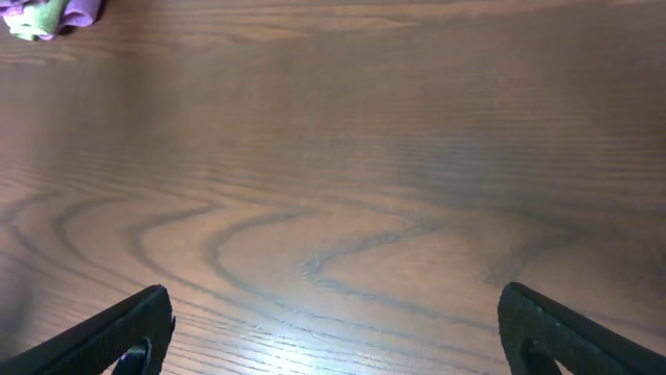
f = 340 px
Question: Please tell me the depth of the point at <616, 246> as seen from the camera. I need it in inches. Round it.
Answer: 8 in.

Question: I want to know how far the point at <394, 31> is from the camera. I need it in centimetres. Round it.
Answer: 31 cm.

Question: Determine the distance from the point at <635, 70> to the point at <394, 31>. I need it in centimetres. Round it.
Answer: 18 cm.

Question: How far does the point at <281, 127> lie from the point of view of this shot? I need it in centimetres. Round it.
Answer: 31 cm.

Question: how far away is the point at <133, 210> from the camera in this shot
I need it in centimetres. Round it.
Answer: 34 cm.

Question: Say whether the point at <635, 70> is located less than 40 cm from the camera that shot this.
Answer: Yes.

